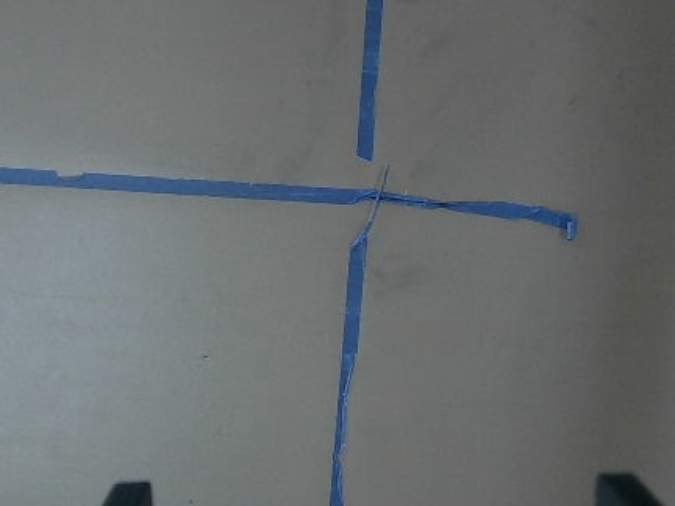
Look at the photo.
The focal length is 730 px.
Point (x=41, y=388) has a depth from the camera of 46.6 cm.
The scene depth at point (x=666, y=469) is 48.8 cm.
The scene depth at point (x=549, y=375) is 47.4 cm.
Point (x=360, y=27) has a depth from the camera of 43.2 cm.
